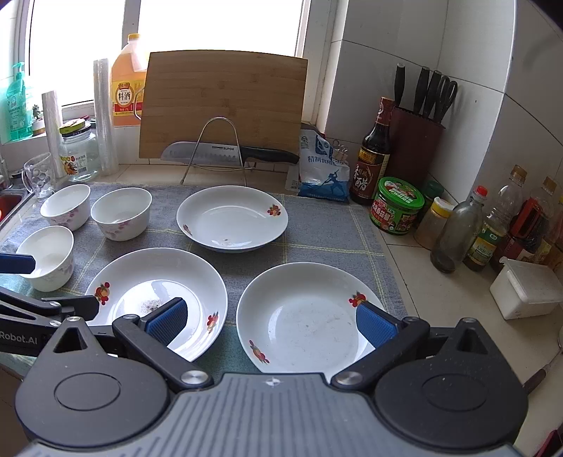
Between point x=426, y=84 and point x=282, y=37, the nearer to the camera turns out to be point x=426, y=84.
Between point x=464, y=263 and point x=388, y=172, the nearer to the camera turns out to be point x=464, y=263.
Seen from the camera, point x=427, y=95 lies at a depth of forty-five centimetres.
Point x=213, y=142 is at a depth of fifty-two centimetres.
